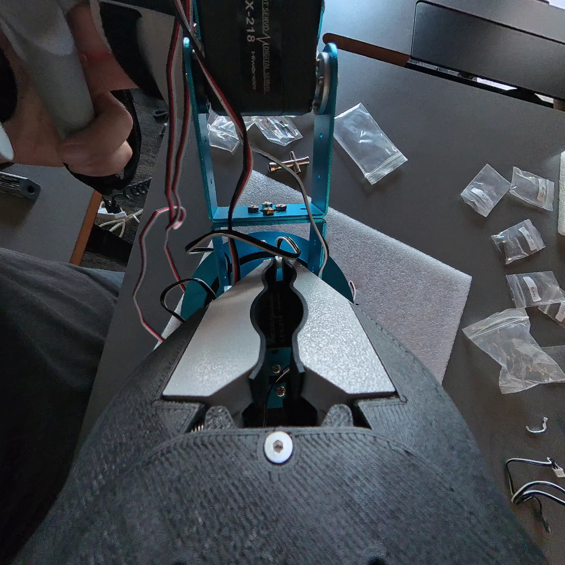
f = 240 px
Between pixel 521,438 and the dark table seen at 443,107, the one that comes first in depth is pixel 521,438.
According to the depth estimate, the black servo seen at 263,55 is 8.4 cm from the camera.
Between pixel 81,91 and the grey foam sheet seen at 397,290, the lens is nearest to pixel 81,91.
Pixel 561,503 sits 23.3 cm from the camera.
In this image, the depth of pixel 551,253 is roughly 29.1 cm.
